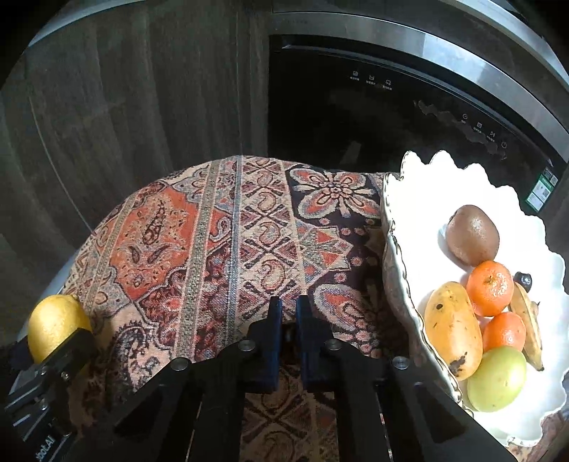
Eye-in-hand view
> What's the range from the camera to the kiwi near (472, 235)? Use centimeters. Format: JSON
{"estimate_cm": 13.7}
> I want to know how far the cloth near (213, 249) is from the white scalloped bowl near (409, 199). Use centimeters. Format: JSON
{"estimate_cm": 16.7}
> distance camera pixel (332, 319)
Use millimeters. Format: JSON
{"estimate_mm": 142}
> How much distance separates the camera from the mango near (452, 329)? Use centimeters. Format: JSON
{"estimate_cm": 9.4}
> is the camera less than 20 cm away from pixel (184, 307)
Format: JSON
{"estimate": true}
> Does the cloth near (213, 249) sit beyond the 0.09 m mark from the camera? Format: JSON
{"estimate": true}
